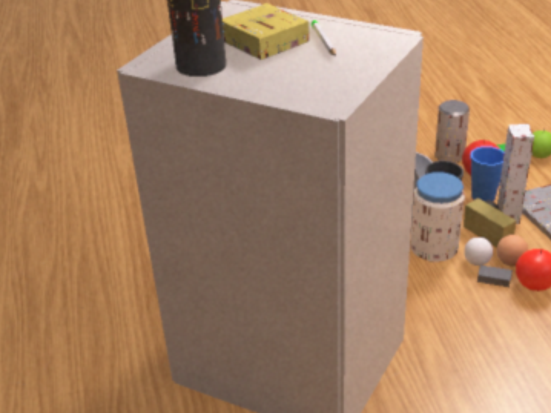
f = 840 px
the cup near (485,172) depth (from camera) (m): 1.6
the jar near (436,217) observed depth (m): 1.5
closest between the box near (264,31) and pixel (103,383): box near (264,31)
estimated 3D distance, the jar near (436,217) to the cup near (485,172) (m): 0.2
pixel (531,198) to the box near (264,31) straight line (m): 0.8
